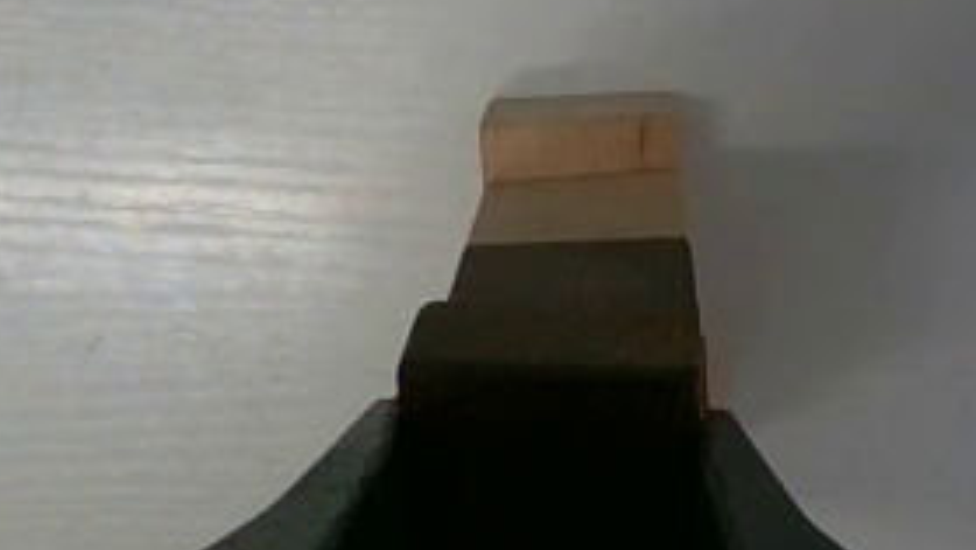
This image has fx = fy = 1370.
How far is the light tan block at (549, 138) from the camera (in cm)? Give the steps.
Real size: about 3.0 cm
Opposite edges: (480, 142), (679, 132)
Apparent size = sqrt((679 - 480)^2 + (142 - 132)^2) = 199 px
Distance from the camera = focal length * real size / apparent size = 1370 * 3.0 / 199 = 20.7 cm
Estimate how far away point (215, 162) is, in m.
0.223
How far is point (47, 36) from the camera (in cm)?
21.6
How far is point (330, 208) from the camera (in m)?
0.226
